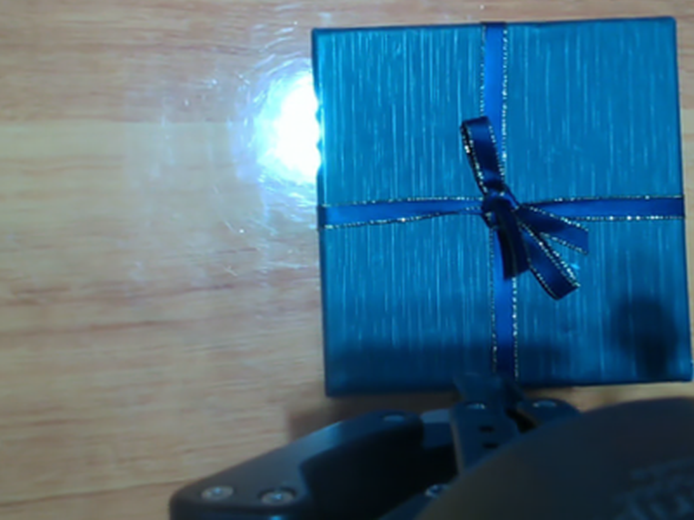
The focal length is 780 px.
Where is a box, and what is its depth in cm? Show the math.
Position in the image: (500, 123)
Edge pixels: (320, 212), (682, 198)
Apparent span = √((682 - 320)² + (212 - 198)²) = 362 px
Real span ≈ 14.8 cm
Distance from the camera = focal length × real span / apparent span = 780 × 14.8 / 362 = 31.9 cm
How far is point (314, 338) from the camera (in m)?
0.393
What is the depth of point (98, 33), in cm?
39.2
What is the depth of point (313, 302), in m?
0.393
